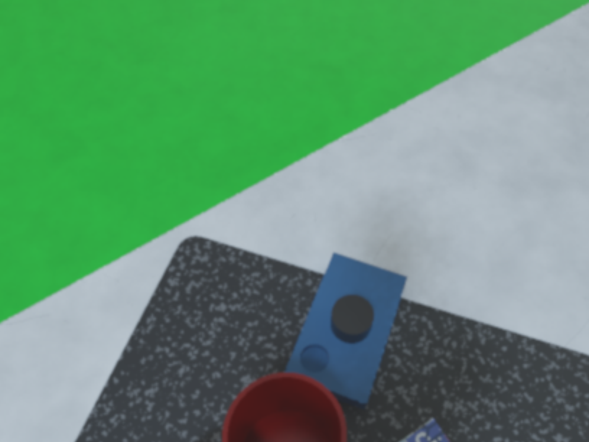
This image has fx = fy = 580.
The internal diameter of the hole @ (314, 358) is 2.2 centimetres.
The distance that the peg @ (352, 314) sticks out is 1.9 centimetres.
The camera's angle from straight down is 32 deg.
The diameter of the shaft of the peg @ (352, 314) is 3.2 centimetres.
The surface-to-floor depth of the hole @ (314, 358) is 0.7 centimetres.
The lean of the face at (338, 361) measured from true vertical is 90 deg.
